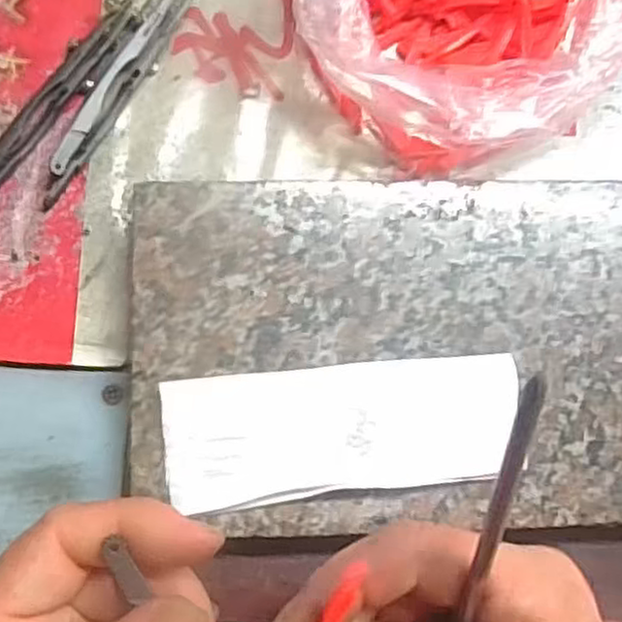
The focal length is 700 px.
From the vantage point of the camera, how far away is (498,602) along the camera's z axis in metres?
0.189

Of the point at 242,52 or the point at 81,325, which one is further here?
the point at 242,52

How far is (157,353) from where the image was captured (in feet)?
0.836

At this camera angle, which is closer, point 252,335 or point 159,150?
point 252,335

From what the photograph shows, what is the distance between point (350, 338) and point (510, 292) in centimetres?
6.4

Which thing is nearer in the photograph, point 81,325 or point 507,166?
point 81,325

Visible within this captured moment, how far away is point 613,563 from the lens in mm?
291

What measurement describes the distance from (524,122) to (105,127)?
16.6 cm

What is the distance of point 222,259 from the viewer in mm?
264

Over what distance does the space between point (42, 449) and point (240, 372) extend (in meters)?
0.083

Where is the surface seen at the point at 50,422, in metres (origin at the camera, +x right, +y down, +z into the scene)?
(-0.101, 0.044, 0.260)

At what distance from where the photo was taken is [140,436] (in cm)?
24.9

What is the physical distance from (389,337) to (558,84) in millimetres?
118

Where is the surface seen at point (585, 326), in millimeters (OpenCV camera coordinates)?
(102, 7, 278)

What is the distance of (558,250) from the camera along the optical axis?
0.931 feet

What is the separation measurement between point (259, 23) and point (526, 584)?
0.790 feet

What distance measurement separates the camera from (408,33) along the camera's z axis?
309mm

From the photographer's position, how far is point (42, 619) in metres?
0.176

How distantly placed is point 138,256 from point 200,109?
0.077 metres

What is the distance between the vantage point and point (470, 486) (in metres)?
0.264

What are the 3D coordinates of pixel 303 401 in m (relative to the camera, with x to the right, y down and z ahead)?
(-0.004, 0.034, 0.258)
